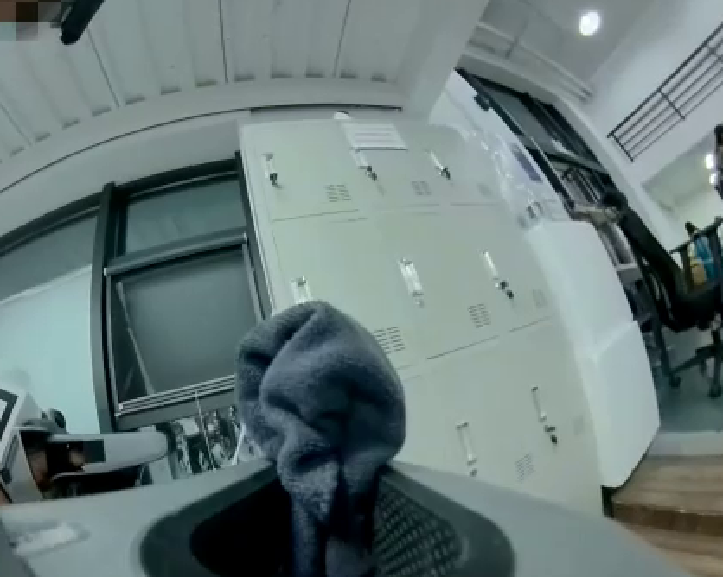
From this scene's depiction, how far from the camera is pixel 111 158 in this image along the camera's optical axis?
120.5 cm

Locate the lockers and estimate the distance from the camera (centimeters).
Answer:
[443, 299], 70.6 centimeters

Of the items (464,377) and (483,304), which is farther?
(483,304)

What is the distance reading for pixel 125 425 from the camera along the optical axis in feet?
2.794

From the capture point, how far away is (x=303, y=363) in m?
0.074

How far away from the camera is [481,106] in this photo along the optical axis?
8.136ft

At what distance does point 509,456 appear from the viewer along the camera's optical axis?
57.2 centimetres

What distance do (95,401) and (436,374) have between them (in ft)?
5.016

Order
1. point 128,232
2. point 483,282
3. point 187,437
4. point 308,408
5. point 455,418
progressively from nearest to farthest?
point 308,408 → point 455,418 → point 483,282 → point 187,437 → point 128,232

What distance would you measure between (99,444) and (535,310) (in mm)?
1032

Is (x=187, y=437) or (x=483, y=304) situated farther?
(x=187, y=437)

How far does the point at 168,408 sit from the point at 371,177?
1.317 meters

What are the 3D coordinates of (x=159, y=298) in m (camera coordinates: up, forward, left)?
(-0.022, 1.230, 1.132)

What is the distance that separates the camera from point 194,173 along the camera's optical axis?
1611 millimetres

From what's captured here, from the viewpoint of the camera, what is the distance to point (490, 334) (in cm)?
70.4

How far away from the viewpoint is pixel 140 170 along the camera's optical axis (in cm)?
138.6

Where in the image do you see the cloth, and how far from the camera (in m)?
(317, 403), 0.071 m

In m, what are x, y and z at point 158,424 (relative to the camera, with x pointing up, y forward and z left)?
(-0.629, 0.921, 0.970)

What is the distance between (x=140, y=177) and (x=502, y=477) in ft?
8.090
